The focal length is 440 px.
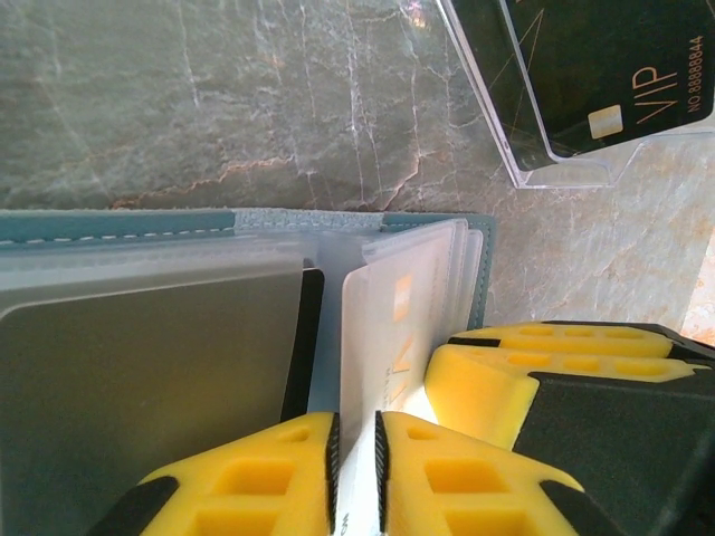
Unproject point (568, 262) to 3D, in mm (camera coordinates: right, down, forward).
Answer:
(107, -3, 217)

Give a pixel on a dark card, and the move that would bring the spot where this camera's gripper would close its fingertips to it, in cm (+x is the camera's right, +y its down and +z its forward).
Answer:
(145, 379), offset (-3.5, -1.7, -2.2)

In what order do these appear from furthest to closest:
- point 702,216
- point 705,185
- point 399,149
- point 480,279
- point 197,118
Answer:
point 702,216 → point 705,185 → point 480,279 → point 399,149 → point 197,118

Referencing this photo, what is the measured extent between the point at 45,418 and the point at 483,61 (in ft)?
0.42

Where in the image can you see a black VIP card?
(603,67)

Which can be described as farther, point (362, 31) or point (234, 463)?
point (362, 31)

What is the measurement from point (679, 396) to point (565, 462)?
0.087ft

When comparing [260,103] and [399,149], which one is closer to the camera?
[260,103]

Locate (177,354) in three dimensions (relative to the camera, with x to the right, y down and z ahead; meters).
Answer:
(-0.030, 0.015, 0.075)

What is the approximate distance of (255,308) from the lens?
3.31 inches

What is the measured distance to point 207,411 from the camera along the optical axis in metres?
0.08

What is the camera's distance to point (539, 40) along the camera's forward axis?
0.372 ft

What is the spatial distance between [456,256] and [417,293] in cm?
2.6

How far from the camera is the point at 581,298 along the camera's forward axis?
245mm

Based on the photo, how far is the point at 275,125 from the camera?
88 millimetres

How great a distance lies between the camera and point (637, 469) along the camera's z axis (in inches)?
3.51

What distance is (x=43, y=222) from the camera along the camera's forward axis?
6.4 cm

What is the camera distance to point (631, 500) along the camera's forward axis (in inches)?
3.54

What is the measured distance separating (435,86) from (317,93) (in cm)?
4.0

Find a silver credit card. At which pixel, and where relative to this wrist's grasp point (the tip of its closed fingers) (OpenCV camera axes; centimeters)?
[385,335], offset (0.7, -1.9, 0.8)
